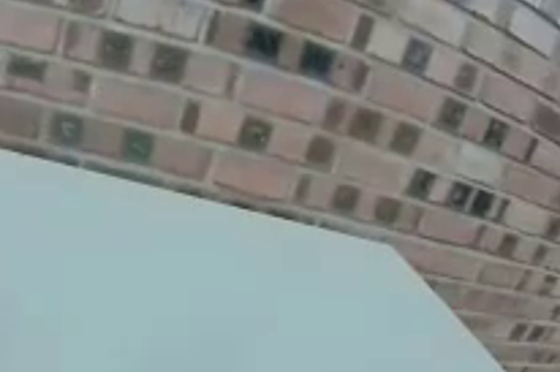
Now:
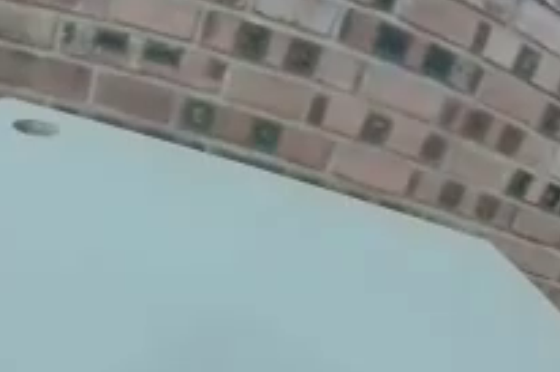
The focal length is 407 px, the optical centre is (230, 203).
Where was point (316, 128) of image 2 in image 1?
[191, 137]
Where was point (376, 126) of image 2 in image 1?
[254, 131]
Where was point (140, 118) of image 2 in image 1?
[9, 134]
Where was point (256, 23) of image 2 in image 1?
[118, 30]
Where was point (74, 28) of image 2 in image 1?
out of view
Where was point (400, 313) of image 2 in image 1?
[235, 332]
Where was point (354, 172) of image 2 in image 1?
[236, 180]
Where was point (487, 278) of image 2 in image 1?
[373, 286]
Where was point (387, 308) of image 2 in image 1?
[220, 327]
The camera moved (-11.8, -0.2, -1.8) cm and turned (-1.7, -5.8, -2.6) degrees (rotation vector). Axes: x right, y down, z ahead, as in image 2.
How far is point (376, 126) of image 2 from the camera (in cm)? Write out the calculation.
In image 1: (254, 131)
Lens distortion: too large to triangulate
Estimated depth ≈ 57.2 cm
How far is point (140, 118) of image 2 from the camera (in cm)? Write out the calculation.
In image 1: (9, 134)
Lens distortion: too large to triangulate
Estimated depth ≈ 56.6 cm
